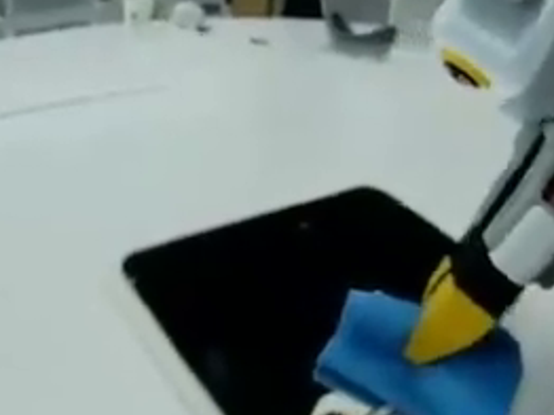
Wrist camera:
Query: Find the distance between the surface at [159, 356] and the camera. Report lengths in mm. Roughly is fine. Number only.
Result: 205
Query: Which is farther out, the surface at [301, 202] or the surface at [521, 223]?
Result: surface at [301, 202]
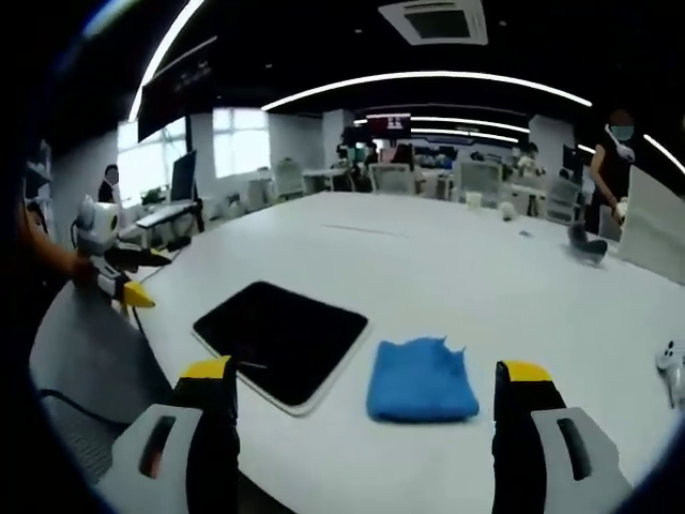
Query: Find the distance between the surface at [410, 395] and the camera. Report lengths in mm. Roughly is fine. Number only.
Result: 170
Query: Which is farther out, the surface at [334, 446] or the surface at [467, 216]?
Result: surface at [467, 216]
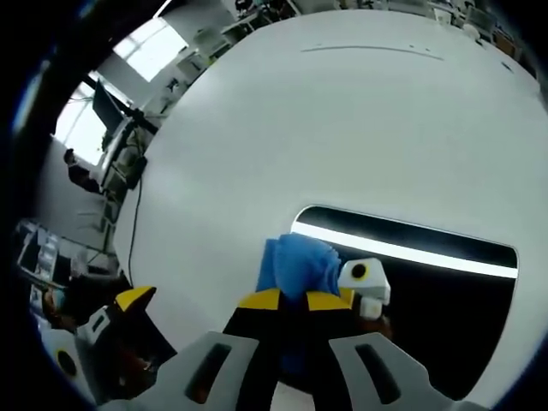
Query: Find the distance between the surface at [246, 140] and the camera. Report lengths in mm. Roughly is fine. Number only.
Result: 224
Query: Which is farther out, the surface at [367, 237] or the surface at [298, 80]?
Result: surface at [298, 80]
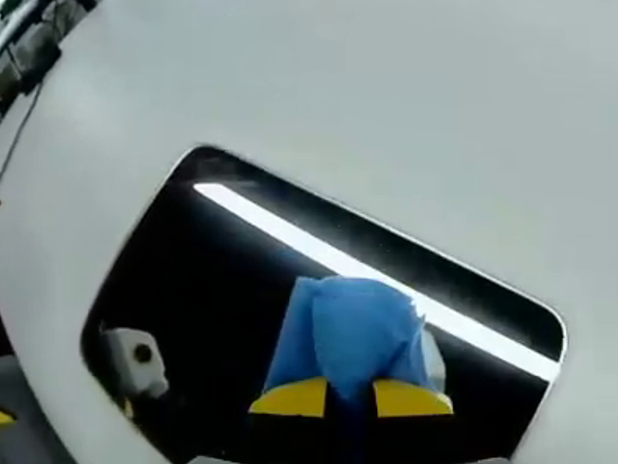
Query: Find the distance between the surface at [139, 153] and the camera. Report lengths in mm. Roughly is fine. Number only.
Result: 215
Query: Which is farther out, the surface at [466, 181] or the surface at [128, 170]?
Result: surface at [128, 170]
